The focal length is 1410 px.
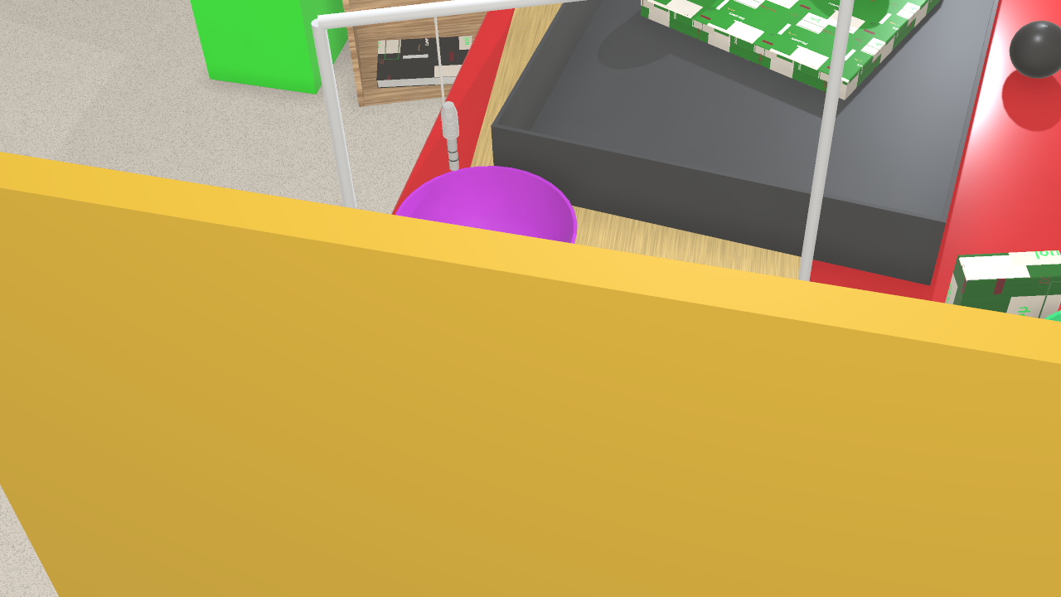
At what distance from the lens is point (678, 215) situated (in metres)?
1.256

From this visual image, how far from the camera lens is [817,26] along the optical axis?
1.424 m

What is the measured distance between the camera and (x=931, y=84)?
139.2cm

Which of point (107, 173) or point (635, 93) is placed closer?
point (107, 173)

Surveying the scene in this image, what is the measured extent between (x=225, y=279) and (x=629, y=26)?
96.9cm

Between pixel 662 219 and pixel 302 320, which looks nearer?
pixel 302 320

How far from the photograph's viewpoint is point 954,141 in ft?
4.372

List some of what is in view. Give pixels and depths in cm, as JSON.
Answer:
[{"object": "box", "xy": [1008, 283], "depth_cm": 111.9}, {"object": "ball", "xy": [1037, 49], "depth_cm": 136.1}]

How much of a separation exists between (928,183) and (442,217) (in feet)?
1.464

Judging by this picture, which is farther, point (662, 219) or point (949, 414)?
point (662, 219)

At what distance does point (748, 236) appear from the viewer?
4.082 ft

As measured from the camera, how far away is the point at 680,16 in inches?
57.00

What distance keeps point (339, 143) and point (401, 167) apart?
1.807 m

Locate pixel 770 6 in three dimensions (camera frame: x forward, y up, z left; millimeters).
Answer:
(1450, 300, -246)

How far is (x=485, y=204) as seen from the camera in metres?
1.275

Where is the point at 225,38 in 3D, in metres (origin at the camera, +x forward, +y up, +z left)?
(2.816, 0.518, 0.608)

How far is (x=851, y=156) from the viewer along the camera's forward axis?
1.323 metres

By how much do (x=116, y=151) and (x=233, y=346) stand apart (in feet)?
7.519
